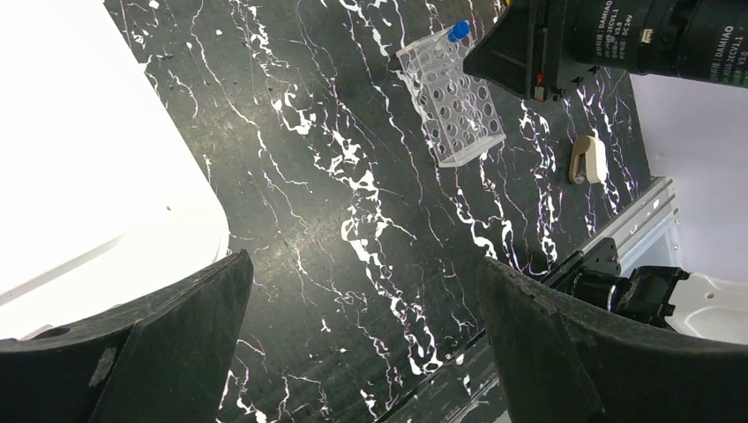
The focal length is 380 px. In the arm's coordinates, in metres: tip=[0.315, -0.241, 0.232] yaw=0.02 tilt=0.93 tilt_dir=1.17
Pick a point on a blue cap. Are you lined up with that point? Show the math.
Blue cap: pixel (460, 30)
Going straight down, the gripper lands at: (247, 223)
Offset right in the image ≈ 0.151 m
Offset up in the image ≈ 0.162 m
Image right, in the arm's axes = (cos(yaw), sin(yaw)) = (cos(0.02), sin(0.02)) = (1.000, 0.020)
Image up, in the arm's axes = (-sin(yaw), cos(yaw)) = (-0.020, 1.000)
Move = offset right · image right + offset up · image up = 0.151 · (1.000, 0.020) + 0.162 · (-0.020, 1.000) = (0.148, 0.165) m
Target = tip + move = (0.315, -0.241) + (0.148, 0.165) = (0.463, -0.076) m
Distance to move = √(0.148² + 0.165²) = 0.222 m
Lined up (within 0.02 m)? 0.222 ≥ 0.02, so no
